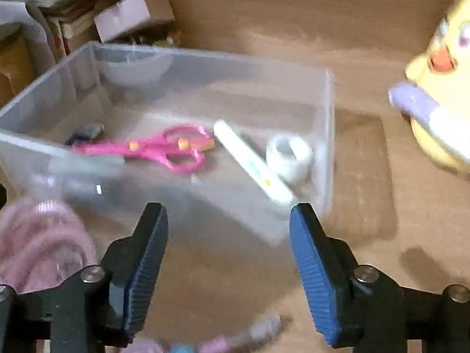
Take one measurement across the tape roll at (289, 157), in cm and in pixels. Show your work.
Real size ≈ 4.0 cm
Edges: (287, 182), (291, 135)
Size in pixels = √((291 - 287)² + (182 - 135)²) = 47 px
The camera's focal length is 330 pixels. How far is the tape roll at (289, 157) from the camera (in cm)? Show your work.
Distance = focal length · real size / size in pixels = 330 · 4.0 / 47 = 28.1 cm
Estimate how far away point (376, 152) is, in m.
0.296
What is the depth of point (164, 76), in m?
0.324
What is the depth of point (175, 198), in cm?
18.5
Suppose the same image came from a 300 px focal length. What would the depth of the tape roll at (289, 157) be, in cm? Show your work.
Distance = focal length · real size / size in pixels = 300 · 4.0 / 47 = 25.5 cm
